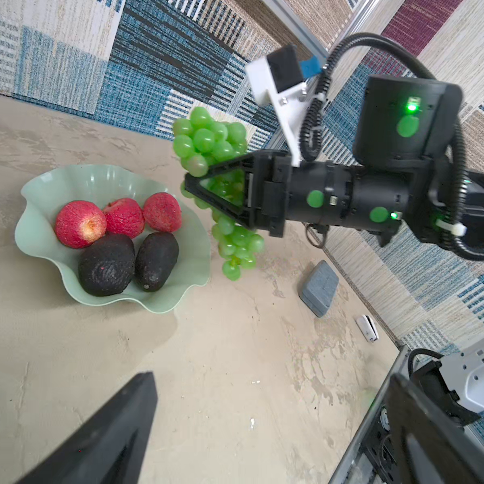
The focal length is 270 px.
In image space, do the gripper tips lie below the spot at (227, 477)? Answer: No.
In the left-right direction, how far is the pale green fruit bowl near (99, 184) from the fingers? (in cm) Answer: Looks like 23.6 cm to the left.
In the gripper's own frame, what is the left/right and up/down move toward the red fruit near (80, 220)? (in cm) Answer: Move 21.9 cm to the left and 4.3 cm down.
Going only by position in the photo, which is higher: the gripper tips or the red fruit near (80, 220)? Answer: The red fruit near (80, 220) is higher in the photo.
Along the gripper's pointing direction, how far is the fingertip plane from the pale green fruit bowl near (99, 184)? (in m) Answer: 0.316 m forward.
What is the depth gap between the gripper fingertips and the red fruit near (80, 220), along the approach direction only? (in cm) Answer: The red fruit near (80, 220): 23.5 cm.
